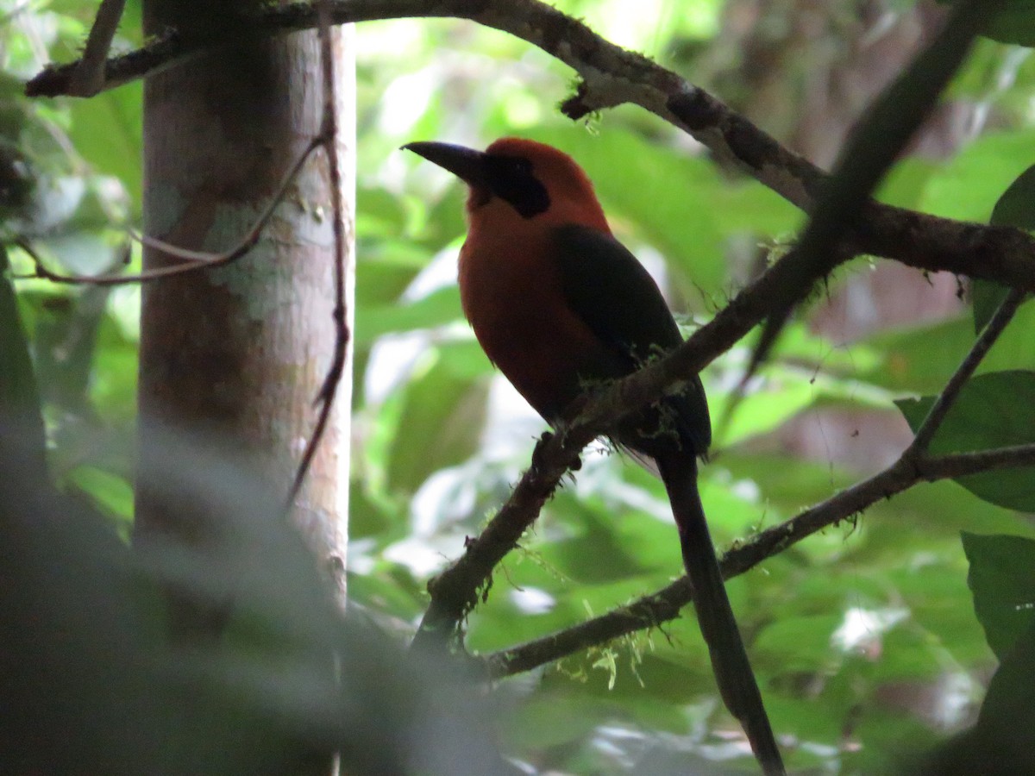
1. distance from camera to pixel (763, 652), in centimetres? Tell me briefly.
Looking through the camera, pixel (763, 652) is about 120.9 centimeters away.
2. Tell me how far into the scene the thin twig near (174, 250) sits, measured from the camera. I need it in centimetres. Use a full sentence.
The distance from the camera to the thin twig near (174, 250) comes out to 88.0 centimeters.
3. Pick the nearer of the diagonal branch near (963, 372) and pixel (830, 641). Use a full sentence.
Depth-wise, of the diagonal branch near (963, 372) and pixel (830, 641), the nearer is the diagonal branch near (963, 372).
4. Can you tell me which is farther away, pixel (250, 190) or pixel (228, 610)? Use a full sentence.
Of the pair pixel (250, 190) and pixel (228, 610), the one farther out is pixel (250, 190).
